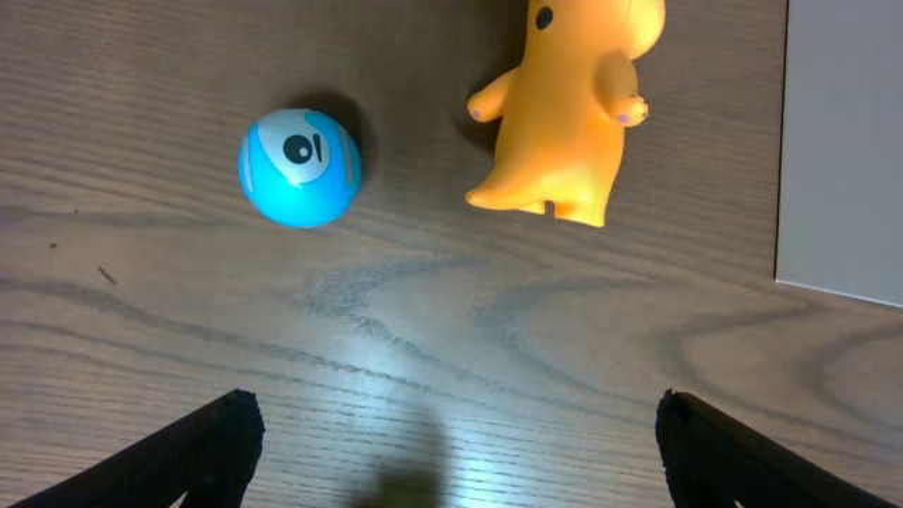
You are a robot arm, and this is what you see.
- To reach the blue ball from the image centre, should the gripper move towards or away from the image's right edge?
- away from
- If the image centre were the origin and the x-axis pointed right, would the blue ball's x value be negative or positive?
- negative
